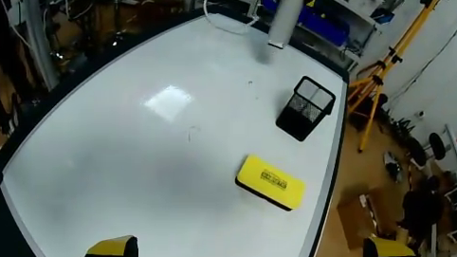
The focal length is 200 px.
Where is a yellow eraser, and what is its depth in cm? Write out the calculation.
Position in the image: (259, 177)
Endpoints: (242, 168), (301, 200)
Size in the image = sqrt((301 - 242)^2 + (200 - 168)^2) = 67 px
Physical size ≈ 11.0 cm
Depth = focal length * physical size / size in the image = 200 * 11.0 / 67 = 32.8 cm
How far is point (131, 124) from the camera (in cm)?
31.6
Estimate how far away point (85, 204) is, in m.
0.222
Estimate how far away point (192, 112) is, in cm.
36.8
